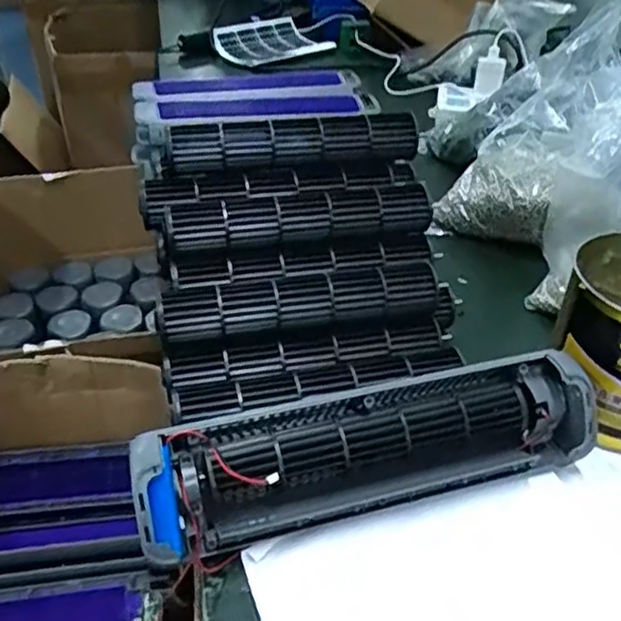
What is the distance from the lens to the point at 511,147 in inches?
26.99

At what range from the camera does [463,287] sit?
2.147 feet

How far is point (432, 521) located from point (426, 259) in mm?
222

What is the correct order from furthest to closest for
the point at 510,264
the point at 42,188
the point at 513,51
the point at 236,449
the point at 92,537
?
the point at 42,188 > the point at 513,51 > the point at 92,537 > the point at 510,264 > the point at 236,449

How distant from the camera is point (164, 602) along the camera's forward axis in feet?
2.494

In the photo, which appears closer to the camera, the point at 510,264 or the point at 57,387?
the point at 510,264

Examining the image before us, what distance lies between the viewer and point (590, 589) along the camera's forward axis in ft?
1.340

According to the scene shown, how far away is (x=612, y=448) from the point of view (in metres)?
0.493

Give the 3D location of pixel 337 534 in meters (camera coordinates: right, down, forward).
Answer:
(0.017, 0.145, 0.431)

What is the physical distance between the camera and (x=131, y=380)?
0.828 m

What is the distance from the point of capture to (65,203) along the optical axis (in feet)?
3.602

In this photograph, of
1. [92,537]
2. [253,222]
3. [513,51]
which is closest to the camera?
[253,222]

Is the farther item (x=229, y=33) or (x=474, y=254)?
(x=229, y=33)

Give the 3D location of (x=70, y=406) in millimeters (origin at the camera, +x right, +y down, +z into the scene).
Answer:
(-304, 122, 838)

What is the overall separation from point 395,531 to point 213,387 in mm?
170

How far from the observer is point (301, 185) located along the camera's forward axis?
1.897 ft

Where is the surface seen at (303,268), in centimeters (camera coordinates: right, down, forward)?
(-0.6, -3.5, 55.0)

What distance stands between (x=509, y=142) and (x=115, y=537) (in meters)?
0.634

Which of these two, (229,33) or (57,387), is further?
(229,33)

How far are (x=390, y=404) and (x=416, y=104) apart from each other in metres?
0.698

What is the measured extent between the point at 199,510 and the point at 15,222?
846mm

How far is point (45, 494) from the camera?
32.67 inches

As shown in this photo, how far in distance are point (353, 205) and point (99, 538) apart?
0.519 meters
